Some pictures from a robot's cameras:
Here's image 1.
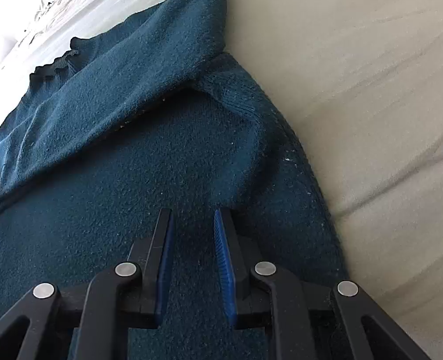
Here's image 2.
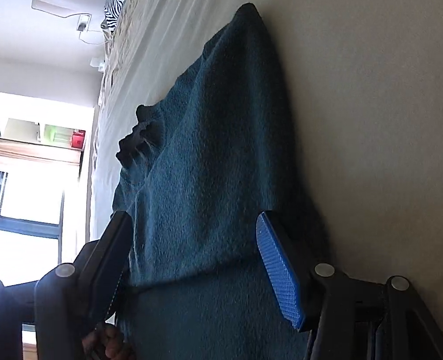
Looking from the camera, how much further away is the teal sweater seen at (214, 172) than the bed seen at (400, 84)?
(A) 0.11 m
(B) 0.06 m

(A) 0.11 m

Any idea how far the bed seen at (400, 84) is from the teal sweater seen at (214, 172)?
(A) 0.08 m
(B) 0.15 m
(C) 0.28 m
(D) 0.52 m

(B) 0.15 m

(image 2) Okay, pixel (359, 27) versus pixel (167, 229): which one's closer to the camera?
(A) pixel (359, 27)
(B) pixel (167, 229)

(A) pixel (359, 27)

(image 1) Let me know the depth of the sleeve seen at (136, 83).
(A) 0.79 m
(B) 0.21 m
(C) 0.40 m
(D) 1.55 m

(B) 0.21 m

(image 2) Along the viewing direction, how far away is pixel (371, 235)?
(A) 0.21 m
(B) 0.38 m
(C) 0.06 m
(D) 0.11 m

(D) 0.11 m

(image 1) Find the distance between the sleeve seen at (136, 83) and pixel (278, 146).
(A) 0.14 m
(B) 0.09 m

(A) 0.14 m

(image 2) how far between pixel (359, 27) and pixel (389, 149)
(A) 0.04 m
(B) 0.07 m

(B) 0.07 m

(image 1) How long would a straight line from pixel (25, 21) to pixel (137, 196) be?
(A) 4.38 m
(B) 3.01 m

(B) 3.01 m

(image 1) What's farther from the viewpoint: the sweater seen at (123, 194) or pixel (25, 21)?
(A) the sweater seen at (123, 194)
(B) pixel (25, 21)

(B) pixel (25, 21)

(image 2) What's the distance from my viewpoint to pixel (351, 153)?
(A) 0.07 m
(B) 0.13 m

(B) 0.13 m

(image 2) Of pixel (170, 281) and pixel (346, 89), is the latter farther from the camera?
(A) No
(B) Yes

(A) No

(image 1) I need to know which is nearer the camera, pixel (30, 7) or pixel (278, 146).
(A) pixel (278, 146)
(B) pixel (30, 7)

(A) pixel (278, 146)

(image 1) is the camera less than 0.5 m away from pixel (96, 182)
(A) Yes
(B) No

(A) Yes

